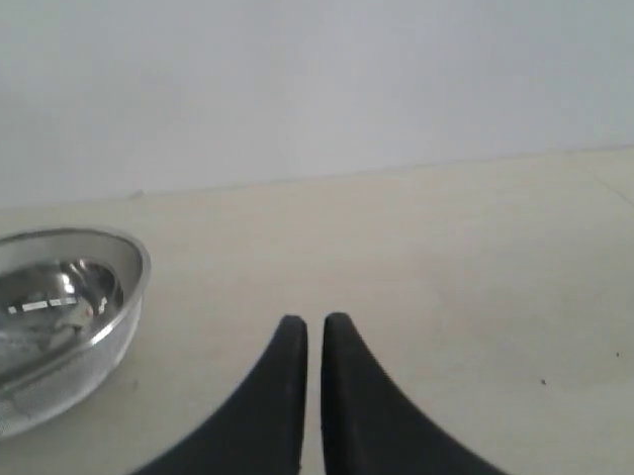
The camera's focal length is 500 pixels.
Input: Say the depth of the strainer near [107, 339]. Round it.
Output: It's about 13 inches away.
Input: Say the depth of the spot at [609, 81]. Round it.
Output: It's about 25 inches away.
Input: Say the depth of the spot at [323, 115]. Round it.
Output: It's about 25 inches away.
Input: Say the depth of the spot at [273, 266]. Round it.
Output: It's about 20 inches away.
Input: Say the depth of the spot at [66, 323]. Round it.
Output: It's about 15 inches away.
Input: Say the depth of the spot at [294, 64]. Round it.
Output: It's about 23 inches away.
